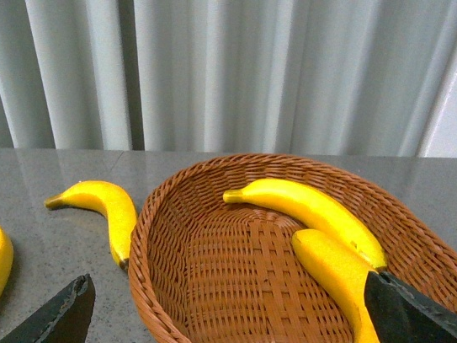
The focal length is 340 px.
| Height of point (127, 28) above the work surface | 207 mm |
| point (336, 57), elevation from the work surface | 164 mm |
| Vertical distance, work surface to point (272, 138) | 22 mm |
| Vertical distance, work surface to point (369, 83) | 124 mm |
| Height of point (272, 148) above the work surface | 0 mm |
